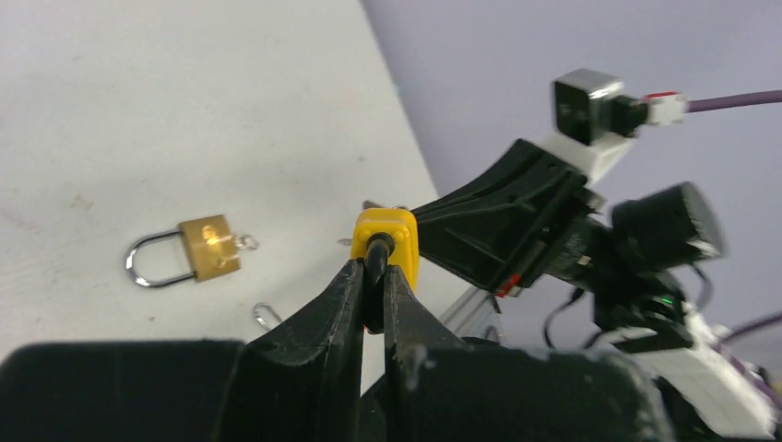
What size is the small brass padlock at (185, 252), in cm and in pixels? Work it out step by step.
Real size ≈ 13.9 cm
Endpoints: (125, 264), (254, 239)
Size in the image = √((254 - 125)² + (264 - 239)²) = 131 px
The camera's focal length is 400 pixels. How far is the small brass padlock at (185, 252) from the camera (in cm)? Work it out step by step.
Depth = focal length · real size / size in the image = 400 · 13.9 / 131 = 42.4 cm
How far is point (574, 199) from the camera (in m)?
0.253
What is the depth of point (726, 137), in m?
0.581
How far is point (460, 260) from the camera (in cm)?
26.5
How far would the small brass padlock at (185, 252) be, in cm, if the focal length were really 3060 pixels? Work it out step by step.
Depth = focal length · real size / size in the image = 3060 · 13.9 / 131 = 324.7 cm
